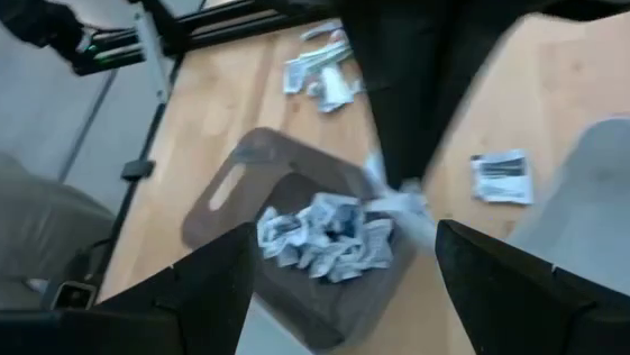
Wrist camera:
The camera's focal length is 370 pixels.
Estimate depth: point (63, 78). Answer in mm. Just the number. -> 2484
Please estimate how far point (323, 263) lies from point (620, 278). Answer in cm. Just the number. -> 23.1
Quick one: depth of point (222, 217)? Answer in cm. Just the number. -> 41.2
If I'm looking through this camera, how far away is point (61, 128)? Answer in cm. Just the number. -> 220.4
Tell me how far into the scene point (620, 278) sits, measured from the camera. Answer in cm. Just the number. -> 27.5
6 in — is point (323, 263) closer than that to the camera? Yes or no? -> No.
